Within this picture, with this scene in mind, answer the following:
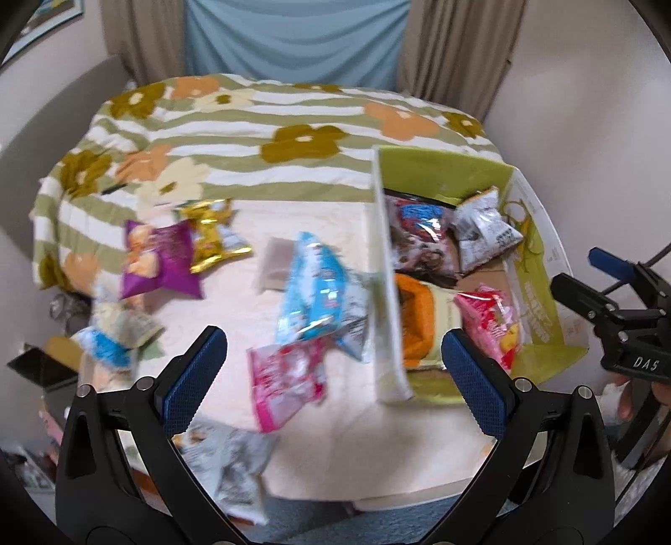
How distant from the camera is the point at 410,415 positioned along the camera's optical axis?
260mm

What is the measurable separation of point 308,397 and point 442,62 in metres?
1.51

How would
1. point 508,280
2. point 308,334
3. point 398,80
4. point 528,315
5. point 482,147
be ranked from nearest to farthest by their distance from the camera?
1. point 308,334
2. point 528,315
3. point 508,280
4. point 482,147
5. point 398,80

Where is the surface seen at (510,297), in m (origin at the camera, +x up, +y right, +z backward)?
(-0.062, 0.272, -0.331)

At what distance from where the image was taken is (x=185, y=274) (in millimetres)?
302

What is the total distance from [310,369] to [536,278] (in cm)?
32.6

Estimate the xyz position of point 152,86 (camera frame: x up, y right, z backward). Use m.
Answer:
(0.806, -0.865, -0.782)

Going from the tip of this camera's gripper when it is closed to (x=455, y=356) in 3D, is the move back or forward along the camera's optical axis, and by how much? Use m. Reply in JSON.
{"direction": "back", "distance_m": 0.036}

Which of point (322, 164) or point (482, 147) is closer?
point (322, 164)

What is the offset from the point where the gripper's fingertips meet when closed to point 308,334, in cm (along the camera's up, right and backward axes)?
(-3.9, -2.5, -10.6)

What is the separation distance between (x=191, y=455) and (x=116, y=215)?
773 millimetres

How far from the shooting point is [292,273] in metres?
0.26

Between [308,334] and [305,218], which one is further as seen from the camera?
[305,218]

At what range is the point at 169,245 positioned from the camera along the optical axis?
0.29m

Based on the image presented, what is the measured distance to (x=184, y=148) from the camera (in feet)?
2.48

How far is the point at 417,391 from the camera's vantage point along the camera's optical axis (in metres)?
0.19

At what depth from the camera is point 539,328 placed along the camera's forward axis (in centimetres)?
26.4

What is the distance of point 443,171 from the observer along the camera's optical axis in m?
0.35

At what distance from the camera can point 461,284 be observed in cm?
35.3

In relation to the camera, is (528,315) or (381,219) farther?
(528,315)

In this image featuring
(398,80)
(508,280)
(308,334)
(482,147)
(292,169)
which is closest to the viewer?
(308,334)

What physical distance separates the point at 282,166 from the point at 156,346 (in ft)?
1.97

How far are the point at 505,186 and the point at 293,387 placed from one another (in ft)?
1.40

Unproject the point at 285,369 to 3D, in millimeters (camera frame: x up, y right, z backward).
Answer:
(-116, -51, -246)

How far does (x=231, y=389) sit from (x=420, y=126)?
3.301 feet

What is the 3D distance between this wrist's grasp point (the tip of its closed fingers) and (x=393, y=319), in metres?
0.08

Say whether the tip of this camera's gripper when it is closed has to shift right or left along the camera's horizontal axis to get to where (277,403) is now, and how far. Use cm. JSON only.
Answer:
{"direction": "left", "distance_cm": 6.1}
